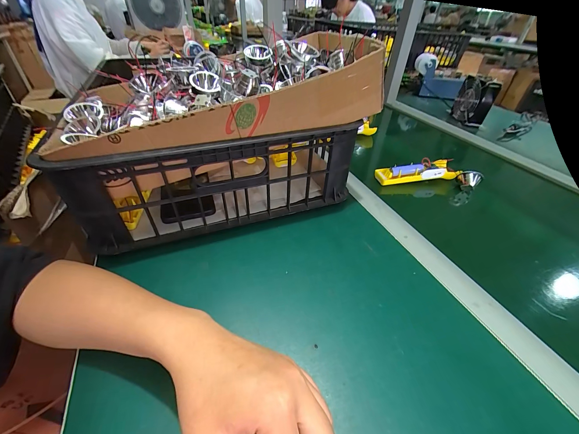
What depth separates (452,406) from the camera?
228 millimetres

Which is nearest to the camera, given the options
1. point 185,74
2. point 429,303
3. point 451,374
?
point 451,374

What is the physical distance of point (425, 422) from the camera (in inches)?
8.62

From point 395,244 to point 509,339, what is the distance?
158 mm

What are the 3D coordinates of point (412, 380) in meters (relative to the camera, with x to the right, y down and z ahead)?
(0.117, 0.154, 0.243)

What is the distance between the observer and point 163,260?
342mm

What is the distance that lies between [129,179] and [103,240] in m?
0.10

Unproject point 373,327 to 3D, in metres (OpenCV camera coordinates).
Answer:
(0.091, 0.120, 0.280)

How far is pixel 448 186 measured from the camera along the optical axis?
52.4cm

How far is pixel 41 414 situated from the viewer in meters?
0.52

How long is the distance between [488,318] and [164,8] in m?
1.96

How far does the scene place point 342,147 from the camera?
37.8 cm

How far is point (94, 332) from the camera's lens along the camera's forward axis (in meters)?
0.21

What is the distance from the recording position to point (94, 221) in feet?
1.03

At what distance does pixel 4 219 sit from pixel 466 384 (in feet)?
1.96

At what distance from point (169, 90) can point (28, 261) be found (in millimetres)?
252

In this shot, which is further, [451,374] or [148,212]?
[148,212]

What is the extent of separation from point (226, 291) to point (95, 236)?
183 millimetres

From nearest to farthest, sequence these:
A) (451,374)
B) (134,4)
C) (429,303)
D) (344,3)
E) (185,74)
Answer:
1. (451,374)
2. (429,303)
3. (185,74)
4. (344,3)
5. (134,4)

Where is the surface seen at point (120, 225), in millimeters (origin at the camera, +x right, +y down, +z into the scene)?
(-214, 11, 328)

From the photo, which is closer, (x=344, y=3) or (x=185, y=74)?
(x=185, y=74)

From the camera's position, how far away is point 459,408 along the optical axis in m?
0.23

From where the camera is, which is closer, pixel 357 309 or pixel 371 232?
pixel 357 309
